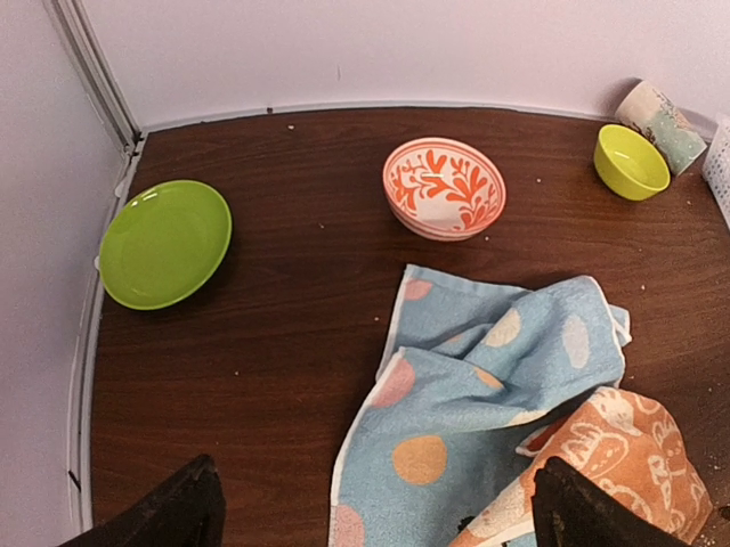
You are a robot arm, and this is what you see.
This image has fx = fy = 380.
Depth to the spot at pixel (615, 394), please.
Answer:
271 millimetres
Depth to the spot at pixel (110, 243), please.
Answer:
340 millimetres
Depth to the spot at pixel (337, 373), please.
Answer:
313 millimetres
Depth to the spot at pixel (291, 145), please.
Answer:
427 millimetres
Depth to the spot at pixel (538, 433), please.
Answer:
287 millimetres
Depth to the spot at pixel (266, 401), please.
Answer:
298 millimetres
